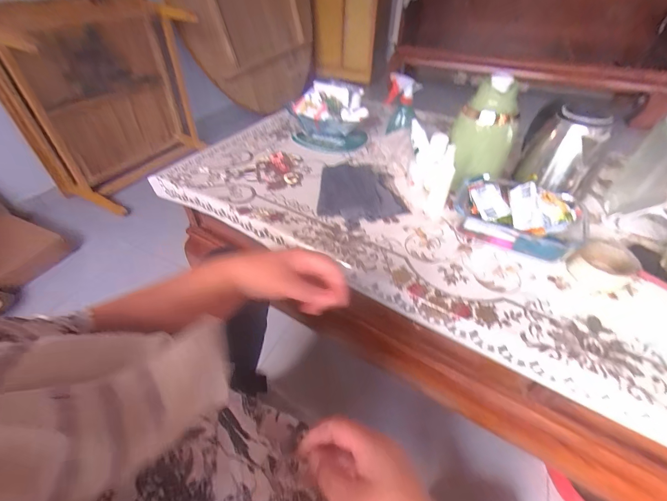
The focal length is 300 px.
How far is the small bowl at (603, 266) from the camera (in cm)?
51.3
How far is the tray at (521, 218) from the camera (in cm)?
56.6
